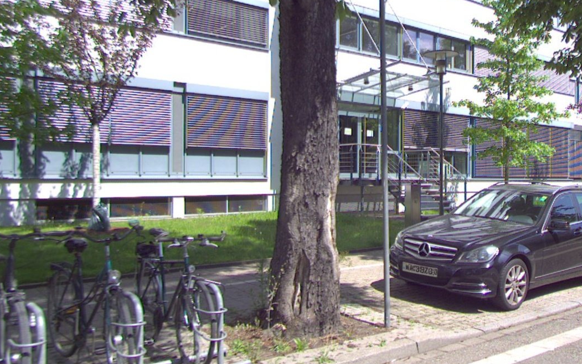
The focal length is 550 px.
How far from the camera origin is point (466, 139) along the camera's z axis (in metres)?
20.6

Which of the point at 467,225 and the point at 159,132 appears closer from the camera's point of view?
the point at 467,225

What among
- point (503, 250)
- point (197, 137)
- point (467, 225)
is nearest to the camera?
point (503, 250)

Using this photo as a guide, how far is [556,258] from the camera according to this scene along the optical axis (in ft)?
22.5

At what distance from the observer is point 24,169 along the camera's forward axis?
15.3 metres

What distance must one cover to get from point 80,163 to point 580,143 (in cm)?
2708

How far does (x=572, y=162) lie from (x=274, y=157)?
1997 cm

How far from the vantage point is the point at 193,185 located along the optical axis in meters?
17.8

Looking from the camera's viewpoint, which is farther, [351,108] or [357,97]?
[351,108]

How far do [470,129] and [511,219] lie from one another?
541 inches

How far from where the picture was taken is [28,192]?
1534 cm

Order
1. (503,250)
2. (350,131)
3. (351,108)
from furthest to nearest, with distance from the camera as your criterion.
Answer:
(351,108) → (350,131) → (503,250)

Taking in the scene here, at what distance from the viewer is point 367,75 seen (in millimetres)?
19365

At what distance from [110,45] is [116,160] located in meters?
3.87

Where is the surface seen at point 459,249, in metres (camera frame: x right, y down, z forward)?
(2.02, 0.77, 6.39)

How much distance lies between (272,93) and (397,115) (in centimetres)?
481

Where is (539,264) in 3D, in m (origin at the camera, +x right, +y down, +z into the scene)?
(3.17, 1.01, 6.69)

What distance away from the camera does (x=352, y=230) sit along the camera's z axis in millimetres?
13177

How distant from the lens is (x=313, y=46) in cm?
510

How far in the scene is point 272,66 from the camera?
19211 millimetres

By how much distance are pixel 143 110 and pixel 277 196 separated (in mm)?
5280

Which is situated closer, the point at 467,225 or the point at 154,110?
the point at 467,225

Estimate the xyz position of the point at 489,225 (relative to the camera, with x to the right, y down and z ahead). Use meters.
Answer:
(2.50, 0.53, 6.65)
